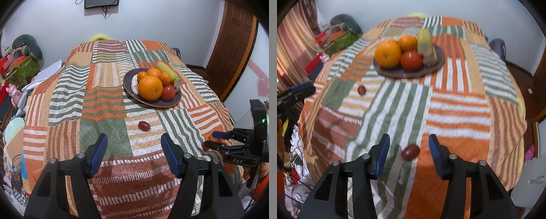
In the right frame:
The distance from the camera to the spot at (320, 130) is 16.8 centimeters.
Out of the small dark-red fruit @ (410, 152) and the spot at (393, 81), the one further from the camera is the spot at (393, 81).
The spot at (387, 194) and the small dark-red fruit @ (410, 152) sit about 7.1 centimeters from each other.
Of the spot at (423, 150) and the spot at (446, 108), the more distant from the viewpoint is the spot at (446, 108).
Going straight from the spot at (446, 108) to the spot at (469, 154) covers 8.8 centimeters.
